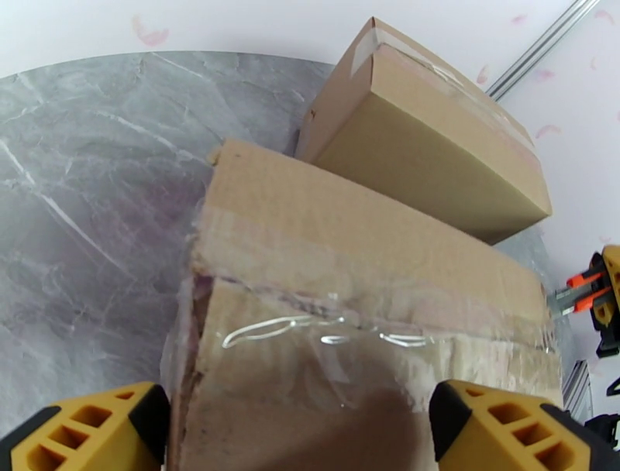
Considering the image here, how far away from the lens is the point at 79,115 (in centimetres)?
26.4

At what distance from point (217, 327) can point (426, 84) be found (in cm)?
22.4

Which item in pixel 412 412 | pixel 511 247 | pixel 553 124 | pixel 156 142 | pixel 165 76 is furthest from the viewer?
pixel 553 124

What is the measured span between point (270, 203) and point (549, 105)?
825 millimetres

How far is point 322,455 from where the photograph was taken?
0.275 feet

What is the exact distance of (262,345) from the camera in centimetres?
9.3

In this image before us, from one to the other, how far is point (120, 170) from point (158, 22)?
0.710 ft

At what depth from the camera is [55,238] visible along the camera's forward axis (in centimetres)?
21.3

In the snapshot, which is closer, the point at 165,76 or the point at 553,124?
the point at 165,76

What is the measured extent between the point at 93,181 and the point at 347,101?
0.759 feet

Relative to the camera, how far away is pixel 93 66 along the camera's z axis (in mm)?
295

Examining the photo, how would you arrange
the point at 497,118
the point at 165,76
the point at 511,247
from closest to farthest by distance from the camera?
the point at 497,118 < the point at 165,76 < the point at 511,247

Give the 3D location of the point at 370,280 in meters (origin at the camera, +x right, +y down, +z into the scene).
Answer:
(0.025, 0.014, 0.119)

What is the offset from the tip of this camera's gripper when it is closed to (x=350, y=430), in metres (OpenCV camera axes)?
(0.013, 0.012, 0.001)

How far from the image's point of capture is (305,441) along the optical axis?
84 millimetres

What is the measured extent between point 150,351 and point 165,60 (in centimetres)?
34.9

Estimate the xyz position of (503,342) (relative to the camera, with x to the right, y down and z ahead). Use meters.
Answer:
(0.102, 0.051, 0.136)

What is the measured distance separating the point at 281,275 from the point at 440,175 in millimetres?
187

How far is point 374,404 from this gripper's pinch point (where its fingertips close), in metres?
0.024

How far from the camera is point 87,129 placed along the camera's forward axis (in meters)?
0.264

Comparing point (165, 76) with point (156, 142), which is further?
point (165, 76)

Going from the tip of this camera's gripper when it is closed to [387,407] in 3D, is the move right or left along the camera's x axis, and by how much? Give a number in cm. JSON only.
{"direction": "right", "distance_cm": 2.7}

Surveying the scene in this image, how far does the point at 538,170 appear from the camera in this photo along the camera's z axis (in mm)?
262

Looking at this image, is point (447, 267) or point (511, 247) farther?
point (511, 247)

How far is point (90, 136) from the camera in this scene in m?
0.262

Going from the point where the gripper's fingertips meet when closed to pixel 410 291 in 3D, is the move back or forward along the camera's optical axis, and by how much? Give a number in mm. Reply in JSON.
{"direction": "forward", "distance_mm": 34}

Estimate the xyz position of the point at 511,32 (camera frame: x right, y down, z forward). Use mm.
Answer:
(465, -467, 475)
